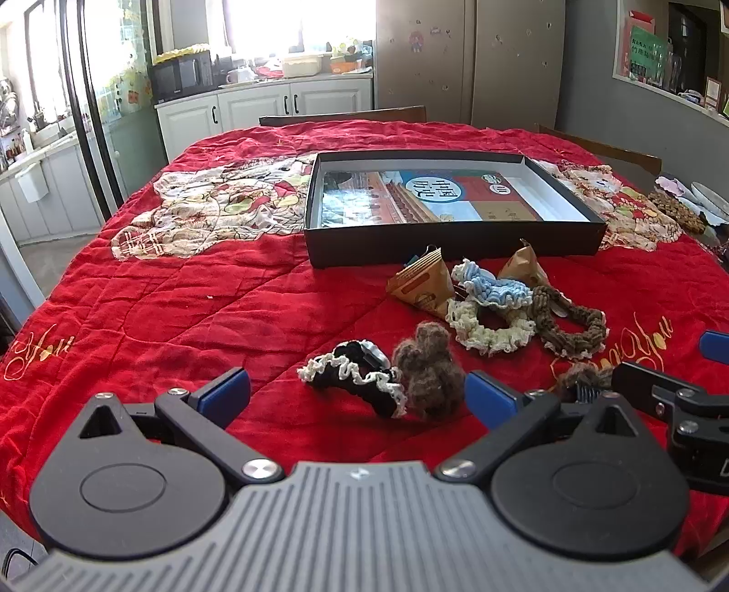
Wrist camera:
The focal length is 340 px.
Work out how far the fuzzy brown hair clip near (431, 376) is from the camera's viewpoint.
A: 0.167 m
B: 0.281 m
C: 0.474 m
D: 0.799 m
A
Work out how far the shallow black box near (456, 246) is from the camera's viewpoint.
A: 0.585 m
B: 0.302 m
B
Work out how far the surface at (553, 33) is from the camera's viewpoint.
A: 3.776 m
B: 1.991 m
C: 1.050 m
C
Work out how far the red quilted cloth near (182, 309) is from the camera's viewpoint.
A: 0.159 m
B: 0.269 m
B
